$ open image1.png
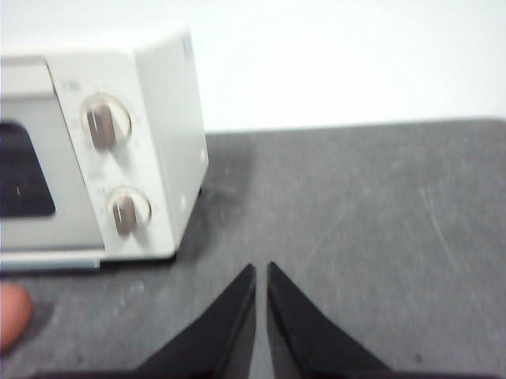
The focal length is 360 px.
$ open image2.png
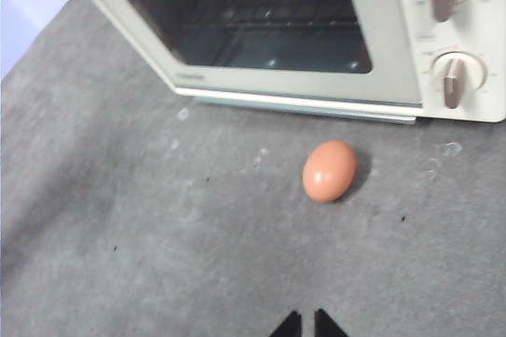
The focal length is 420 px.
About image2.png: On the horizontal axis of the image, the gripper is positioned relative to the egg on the left.
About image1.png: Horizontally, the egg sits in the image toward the left.
